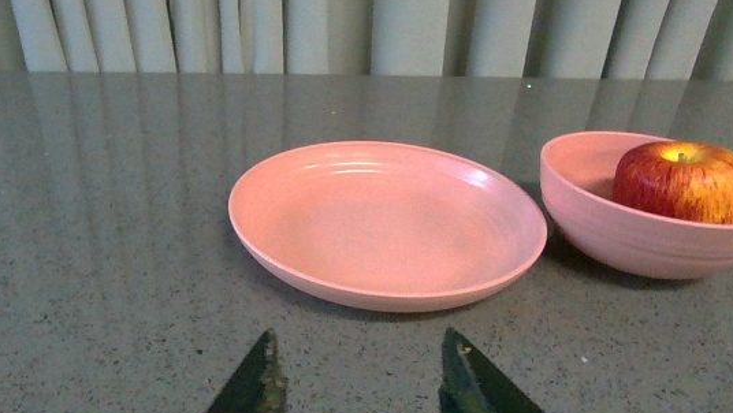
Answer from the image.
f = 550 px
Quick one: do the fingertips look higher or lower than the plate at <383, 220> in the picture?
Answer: lower
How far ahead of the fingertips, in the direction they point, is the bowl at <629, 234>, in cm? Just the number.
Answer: 16.9
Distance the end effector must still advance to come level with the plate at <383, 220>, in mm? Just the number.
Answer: 247
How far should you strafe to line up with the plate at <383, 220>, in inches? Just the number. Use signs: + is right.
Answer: 1.9
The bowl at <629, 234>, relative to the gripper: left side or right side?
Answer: right
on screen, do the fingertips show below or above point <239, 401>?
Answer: above
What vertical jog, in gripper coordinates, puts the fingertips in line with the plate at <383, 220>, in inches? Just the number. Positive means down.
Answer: 4.6
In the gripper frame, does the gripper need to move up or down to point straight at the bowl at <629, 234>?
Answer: down
